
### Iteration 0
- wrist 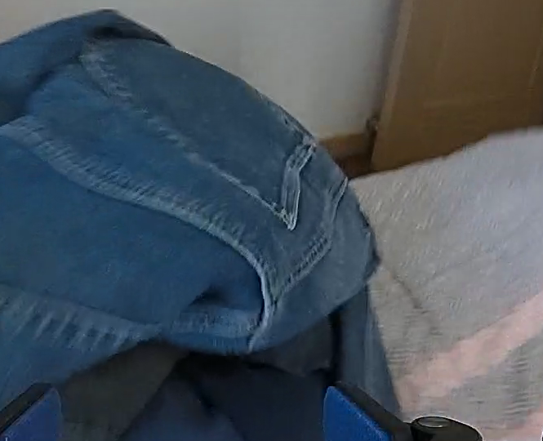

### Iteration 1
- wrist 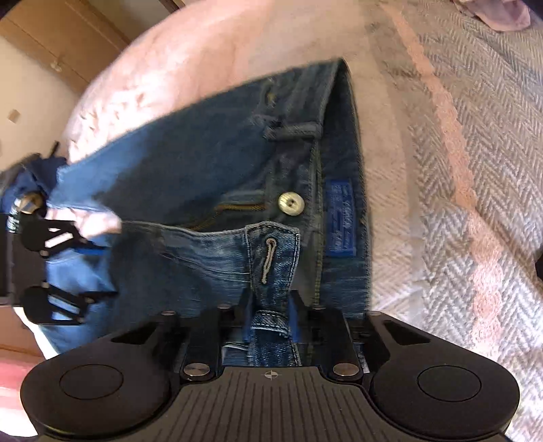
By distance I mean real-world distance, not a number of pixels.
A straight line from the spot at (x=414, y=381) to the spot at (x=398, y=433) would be 0.02 m long.
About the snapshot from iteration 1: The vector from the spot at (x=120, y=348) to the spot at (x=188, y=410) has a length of 0.03 m.
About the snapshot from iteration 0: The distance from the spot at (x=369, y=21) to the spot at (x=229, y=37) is 0.33 m.
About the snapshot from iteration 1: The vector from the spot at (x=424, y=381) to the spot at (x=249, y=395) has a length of 0.04 m.
